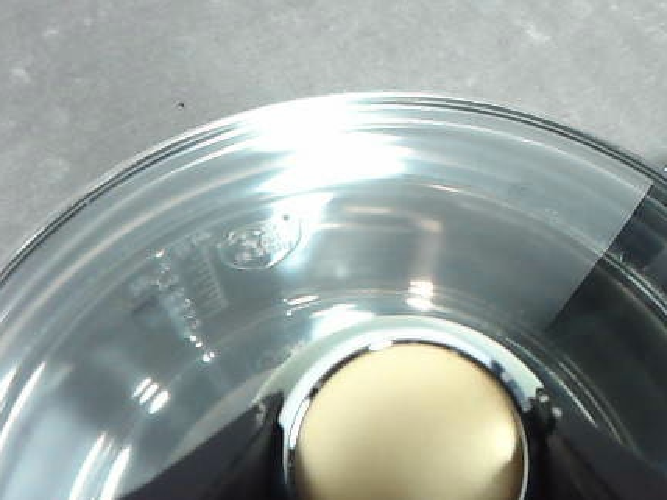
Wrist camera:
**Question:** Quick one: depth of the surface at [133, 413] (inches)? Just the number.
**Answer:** 8.2

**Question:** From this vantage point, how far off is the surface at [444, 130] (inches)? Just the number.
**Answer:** 8.1

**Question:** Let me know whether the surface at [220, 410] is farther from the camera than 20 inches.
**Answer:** no

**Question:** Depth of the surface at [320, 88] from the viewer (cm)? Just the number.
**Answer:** 39.8

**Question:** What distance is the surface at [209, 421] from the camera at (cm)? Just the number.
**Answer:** 21.2

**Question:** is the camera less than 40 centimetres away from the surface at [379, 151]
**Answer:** yes

